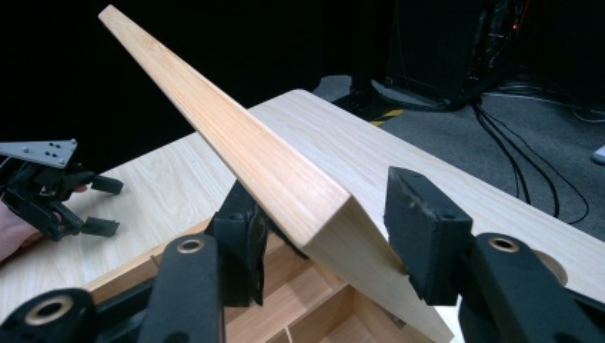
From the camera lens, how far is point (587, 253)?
0.331 m

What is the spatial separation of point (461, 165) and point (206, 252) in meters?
1.439

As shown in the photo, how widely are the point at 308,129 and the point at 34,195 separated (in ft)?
1.355

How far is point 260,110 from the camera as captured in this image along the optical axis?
26.00 inches

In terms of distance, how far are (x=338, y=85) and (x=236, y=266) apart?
191.1 cm

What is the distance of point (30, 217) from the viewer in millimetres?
375

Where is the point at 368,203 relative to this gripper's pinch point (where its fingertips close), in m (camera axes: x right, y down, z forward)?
(0.083, 0.038, 0.313)

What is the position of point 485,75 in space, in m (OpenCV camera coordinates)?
(1.016, -0.530, 1.702)

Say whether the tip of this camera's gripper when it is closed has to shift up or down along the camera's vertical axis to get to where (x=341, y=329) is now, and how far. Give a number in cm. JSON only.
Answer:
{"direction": "down", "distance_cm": 14.6}

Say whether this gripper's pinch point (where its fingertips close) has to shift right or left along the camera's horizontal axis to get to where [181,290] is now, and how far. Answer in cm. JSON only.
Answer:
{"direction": "left", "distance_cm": 3.0}

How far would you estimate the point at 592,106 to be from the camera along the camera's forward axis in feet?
4.910

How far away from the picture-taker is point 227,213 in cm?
7.4

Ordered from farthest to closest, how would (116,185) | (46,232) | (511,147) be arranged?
(511,147)
(116,185)
(46,232)

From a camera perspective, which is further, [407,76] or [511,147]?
[407,76]

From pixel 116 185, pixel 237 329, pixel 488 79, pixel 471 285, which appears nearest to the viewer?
pixel 471 285

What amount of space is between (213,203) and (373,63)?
1.392 metres

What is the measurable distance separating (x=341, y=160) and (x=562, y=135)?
1435mm

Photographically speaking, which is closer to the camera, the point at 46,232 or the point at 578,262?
the point at 578,262

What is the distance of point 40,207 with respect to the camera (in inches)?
14.74

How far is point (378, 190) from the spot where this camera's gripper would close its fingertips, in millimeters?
343

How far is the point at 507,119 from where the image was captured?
1.525 m

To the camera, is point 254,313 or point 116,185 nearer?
point 254,313

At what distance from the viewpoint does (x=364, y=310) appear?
0.284 m

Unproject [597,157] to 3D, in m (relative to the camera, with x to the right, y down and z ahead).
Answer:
(1.179, -0.052, 1.231)

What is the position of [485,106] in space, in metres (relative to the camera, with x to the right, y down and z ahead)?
(0.974, -0.342, 1.633)

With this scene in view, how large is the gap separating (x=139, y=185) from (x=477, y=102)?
1.731m

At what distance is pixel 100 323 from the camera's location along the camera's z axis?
59 mm
